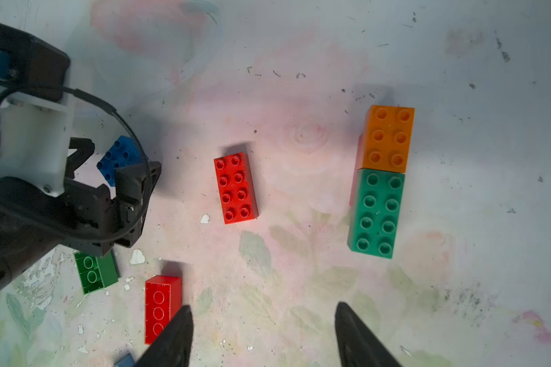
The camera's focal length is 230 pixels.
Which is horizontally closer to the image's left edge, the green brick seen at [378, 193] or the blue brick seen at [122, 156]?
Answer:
the blue brick
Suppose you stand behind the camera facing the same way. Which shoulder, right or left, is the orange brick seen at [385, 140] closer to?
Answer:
right
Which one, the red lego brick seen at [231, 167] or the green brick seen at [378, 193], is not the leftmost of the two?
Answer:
the green brick
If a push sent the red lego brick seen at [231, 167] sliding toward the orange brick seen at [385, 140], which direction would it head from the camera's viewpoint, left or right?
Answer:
right
